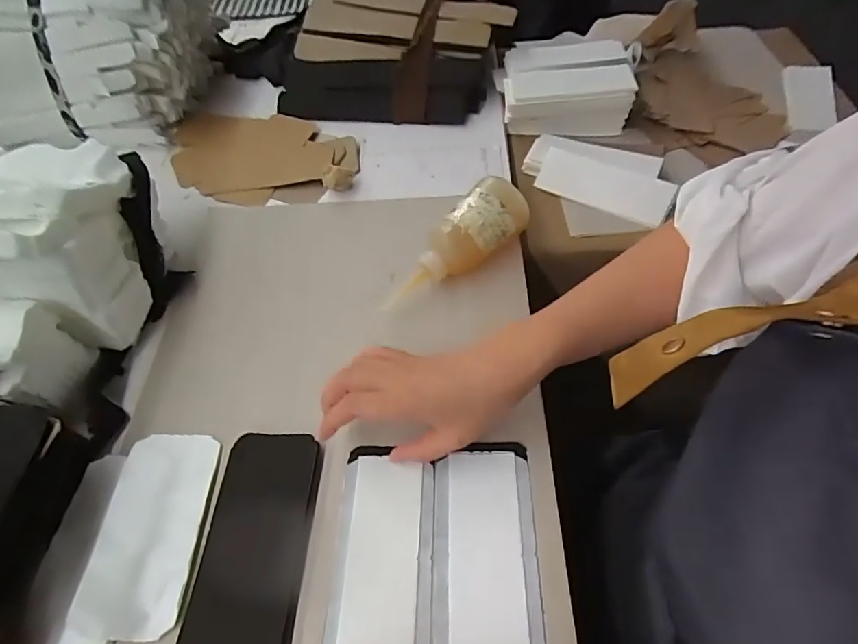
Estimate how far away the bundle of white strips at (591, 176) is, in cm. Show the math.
Endpoints: (527, 152), (672, 201)
Actual size ≈ 18.3 cm
Apparent size = √((672 - 527)² + (201 - 152)²) = 153 px
Focal length ≈ 500 px
Depth = focal length × actual size / apparent size = 500 × 18.3 / 153 = 59.8 cm
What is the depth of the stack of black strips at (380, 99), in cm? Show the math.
Endpoints: (285, 84), (486, 92)
Actual size ≈ 27.9 cm
Apparent size = √((486 - 285)² + (92 - 84)²) = 201 px
Depth = focal length × actual size / apparent size = 500 × 27.9 / 201 = 69.4 cm
